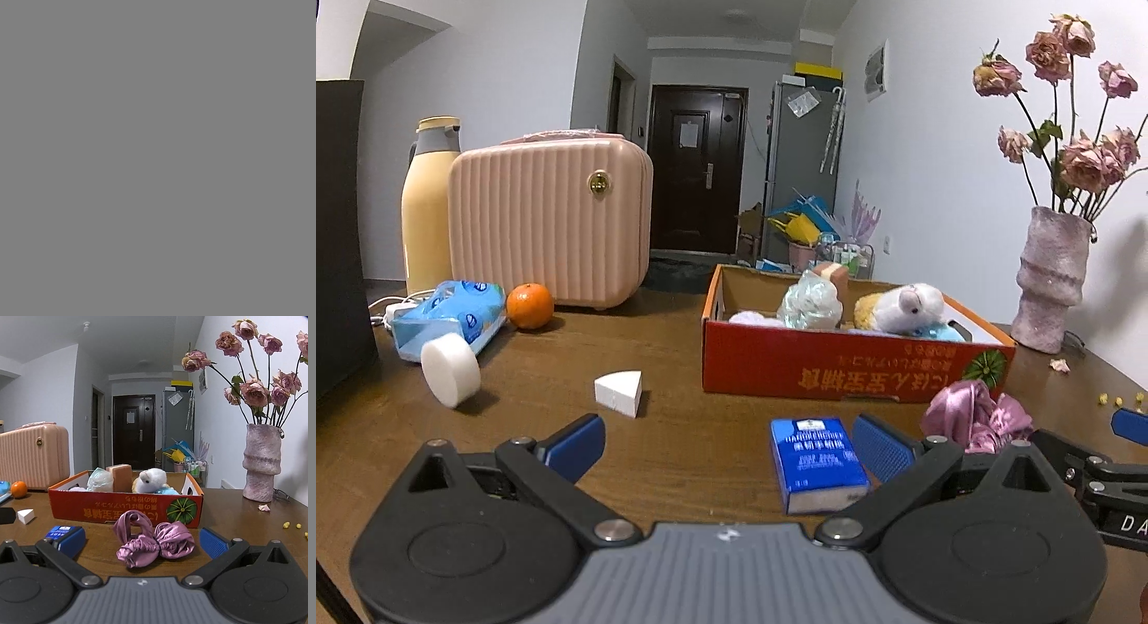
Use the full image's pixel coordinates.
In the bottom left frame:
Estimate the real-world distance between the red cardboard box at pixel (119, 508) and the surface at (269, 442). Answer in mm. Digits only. 467
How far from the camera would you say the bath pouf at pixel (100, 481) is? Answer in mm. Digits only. 383
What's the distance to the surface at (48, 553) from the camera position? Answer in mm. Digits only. 64
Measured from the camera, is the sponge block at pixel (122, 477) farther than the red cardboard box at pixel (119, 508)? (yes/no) yes
